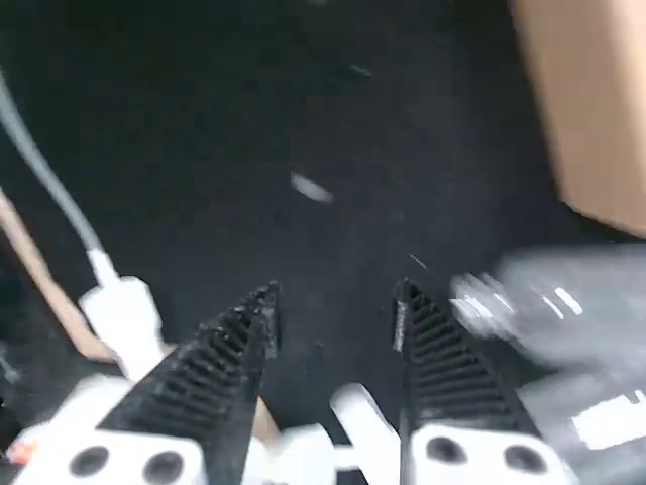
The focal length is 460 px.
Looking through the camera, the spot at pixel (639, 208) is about 13.6 centimetres away.
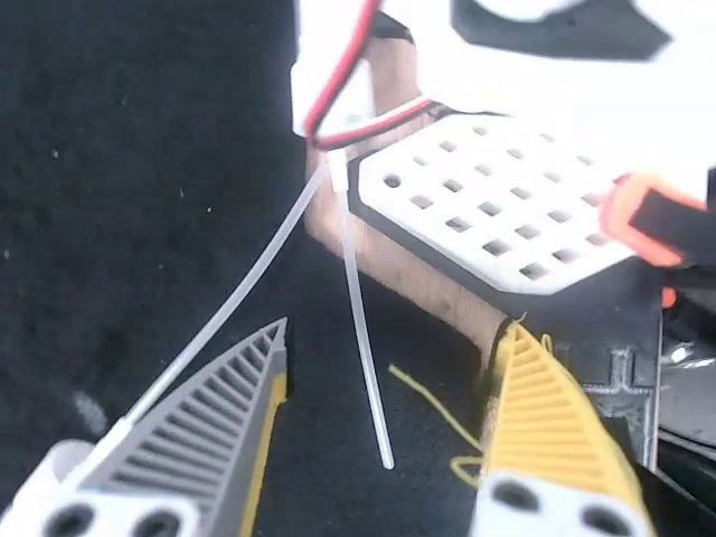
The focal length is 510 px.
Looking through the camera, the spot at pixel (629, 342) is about 14.7 centimetres away.
